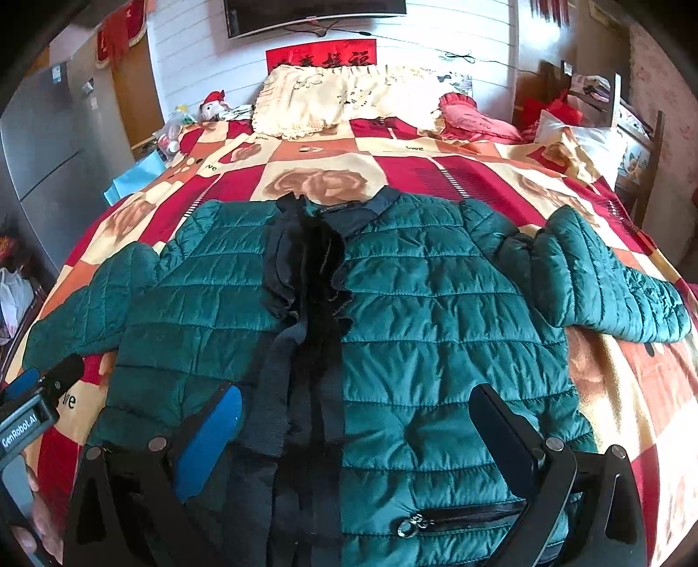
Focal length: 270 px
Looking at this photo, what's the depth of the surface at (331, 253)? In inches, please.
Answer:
Somewhere near 9.2 in.
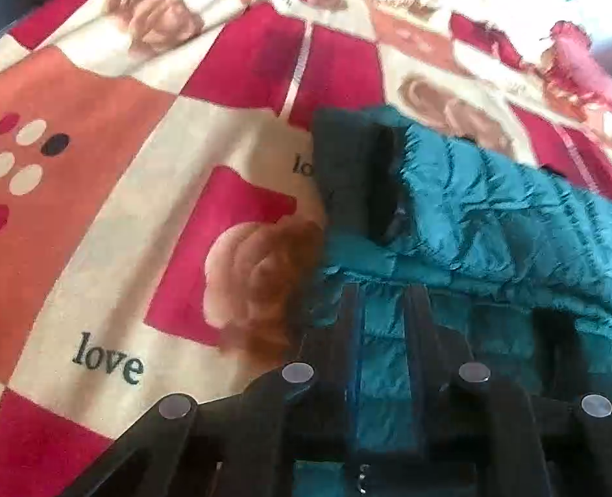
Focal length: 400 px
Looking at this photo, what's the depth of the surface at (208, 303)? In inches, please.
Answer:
Somewhere near 11.2 in.
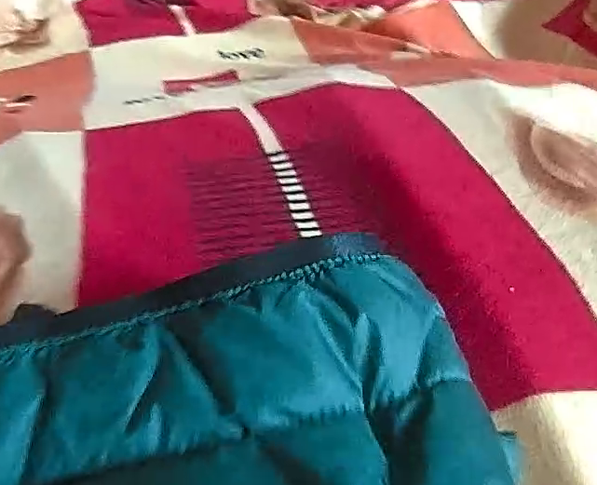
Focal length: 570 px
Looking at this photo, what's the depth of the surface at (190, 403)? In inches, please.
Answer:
Somewhere near 5.5 in.
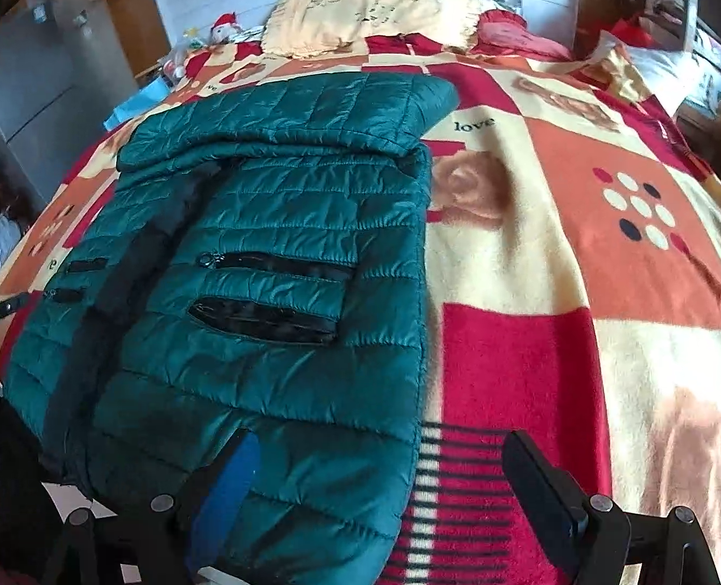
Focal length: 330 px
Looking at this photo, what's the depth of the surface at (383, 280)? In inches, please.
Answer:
Somewhere near 7.9 in.
